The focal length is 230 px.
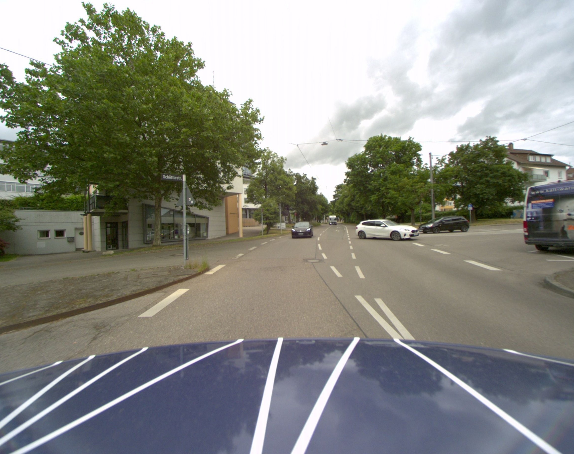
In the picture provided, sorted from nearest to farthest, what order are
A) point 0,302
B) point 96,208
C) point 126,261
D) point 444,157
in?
point 0,302 < point 126,261 < point 96,208 < point 444,157

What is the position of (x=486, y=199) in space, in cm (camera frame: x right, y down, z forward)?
(2525, -346, 2933)

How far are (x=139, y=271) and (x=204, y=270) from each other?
10.0 feet

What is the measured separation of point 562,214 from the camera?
768 cm

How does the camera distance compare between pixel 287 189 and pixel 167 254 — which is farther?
pixel 287 189

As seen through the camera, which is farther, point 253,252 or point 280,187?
point 280,187

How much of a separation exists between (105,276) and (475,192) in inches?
1526

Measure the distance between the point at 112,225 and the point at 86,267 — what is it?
16799mm

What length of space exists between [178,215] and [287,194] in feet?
46.8

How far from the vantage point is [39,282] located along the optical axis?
22.8 ft

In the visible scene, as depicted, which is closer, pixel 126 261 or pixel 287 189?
pixel 126 261

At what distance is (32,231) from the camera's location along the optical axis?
62.4 feet

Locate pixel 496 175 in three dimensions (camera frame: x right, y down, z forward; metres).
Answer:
(25.80, -6.38, 28.52)

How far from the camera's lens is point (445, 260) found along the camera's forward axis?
9.36 m

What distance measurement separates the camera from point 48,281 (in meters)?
7.01

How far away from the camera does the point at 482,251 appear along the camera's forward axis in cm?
1133

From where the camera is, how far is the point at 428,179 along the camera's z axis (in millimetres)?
30576

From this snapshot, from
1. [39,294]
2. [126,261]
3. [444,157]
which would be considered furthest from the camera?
[444,157]

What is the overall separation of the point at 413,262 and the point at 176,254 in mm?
11970

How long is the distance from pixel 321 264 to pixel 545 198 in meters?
8.06

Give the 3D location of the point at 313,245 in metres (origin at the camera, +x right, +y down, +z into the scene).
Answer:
(2.08, 1.43, 17.91)

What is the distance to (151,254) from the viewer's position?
1302cm

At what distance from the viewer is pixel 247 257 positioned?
10.6 meters
